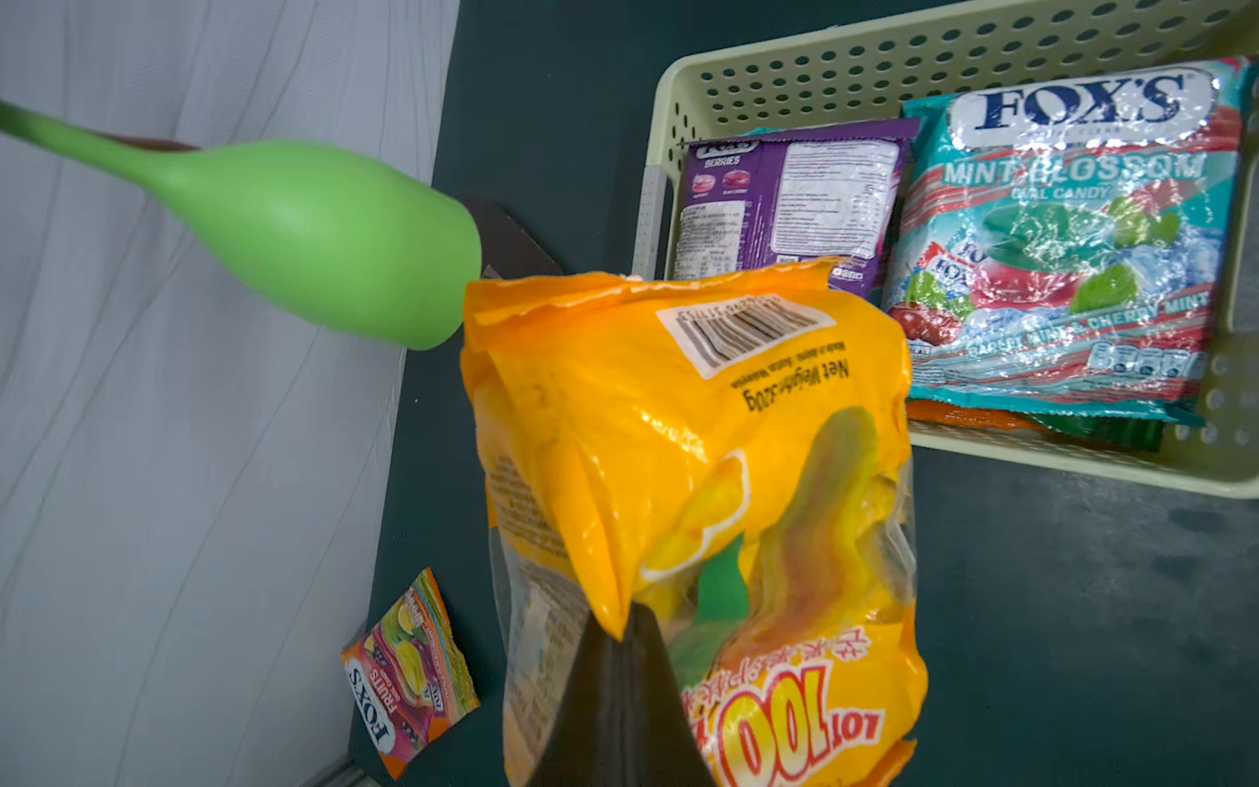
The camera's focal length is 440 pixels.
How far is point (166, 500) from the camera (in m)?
0.347
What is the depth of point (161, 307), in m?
0.329
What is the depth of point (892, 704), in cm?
12.4
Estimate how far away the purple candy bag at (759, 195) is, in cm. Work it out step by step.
Actual size: about 12.9 cm
Edge pixels: (679, 188), (892, 208)
Size in pixels = sqrt((892 - 679)^2 + (208 - 188)^2) = 214 px
Depth = focal length * actual size / size in pixels = 440 * 12.9 / 214 = 26.5 cm
